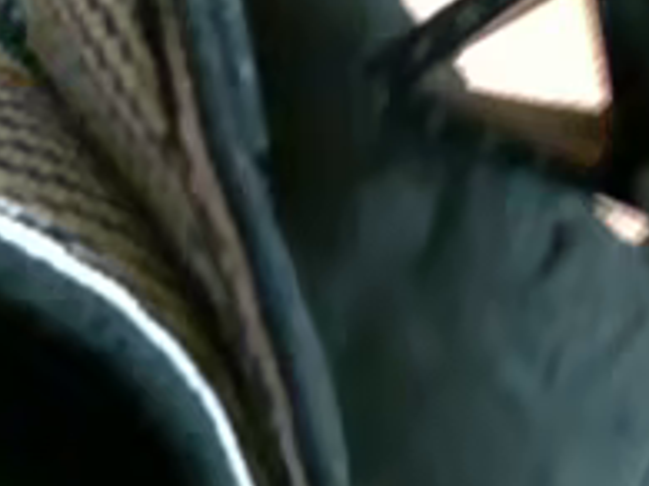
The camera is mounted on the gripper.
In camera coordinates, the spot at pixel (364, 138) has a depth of 252 millimetres.
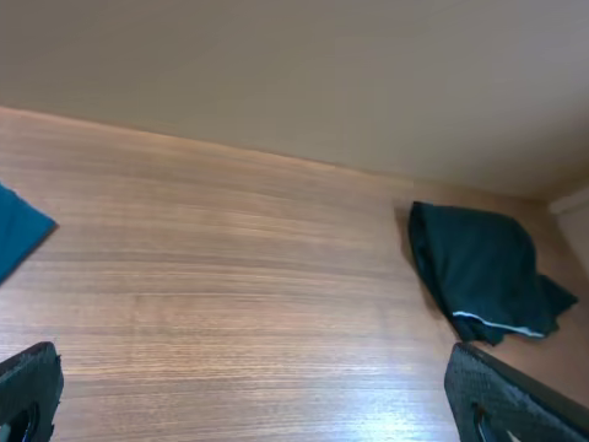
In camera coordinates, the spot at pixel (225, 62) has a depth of 541 millimetres.
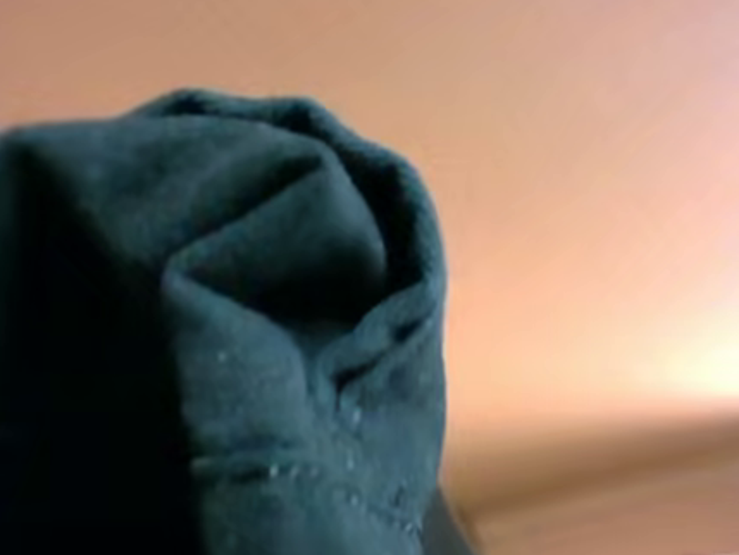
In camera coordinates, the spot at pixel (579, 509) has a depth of 983 millimetres.
